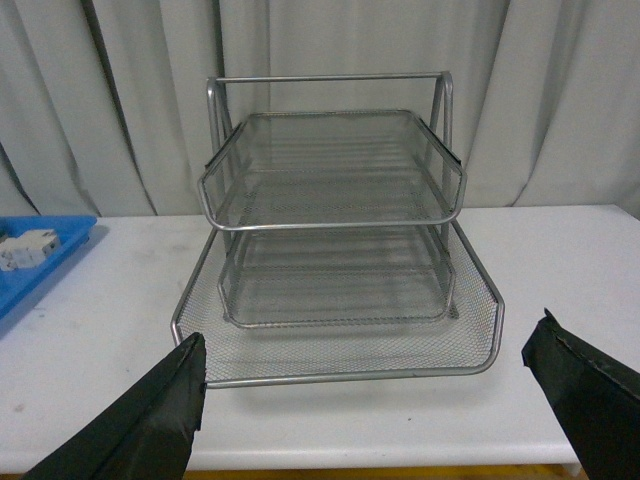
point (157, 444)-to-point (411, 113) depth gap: 21.0 inches.
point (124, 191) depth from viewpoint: 27.5 inches.
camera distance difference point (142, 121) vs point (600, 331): 6.4 inches.
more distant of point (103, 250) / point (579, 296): Point (103, 250).
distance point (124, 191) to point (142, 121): 5.5 inches.
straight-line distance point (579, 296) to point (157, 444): 22.7 inches.
